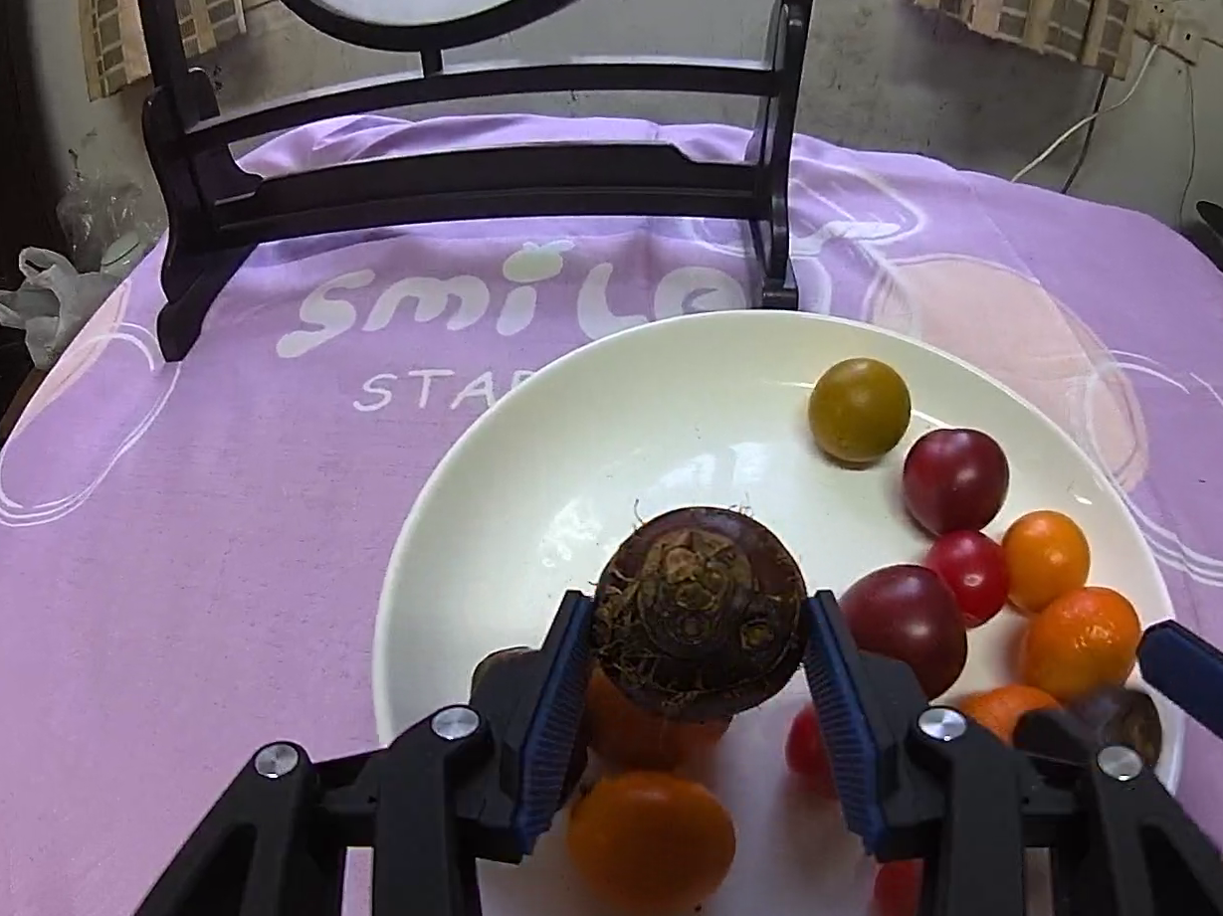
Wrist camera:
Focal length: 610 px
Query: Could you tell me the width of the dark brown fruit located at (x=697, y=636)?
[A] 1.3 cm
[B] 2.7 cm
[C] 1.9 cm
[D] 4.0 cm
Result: D
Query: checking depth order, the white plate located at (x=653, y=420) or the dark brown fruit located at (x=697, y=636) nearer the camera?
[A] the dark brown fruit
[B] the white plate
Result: A
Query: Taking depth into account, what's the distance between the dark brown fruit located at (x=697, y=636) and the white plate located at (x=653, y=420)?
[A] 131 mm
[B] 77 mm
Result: A
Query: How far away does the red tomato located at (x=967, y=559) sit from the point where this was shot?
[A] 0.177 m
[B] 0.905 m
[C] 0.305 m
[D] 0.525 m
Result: A
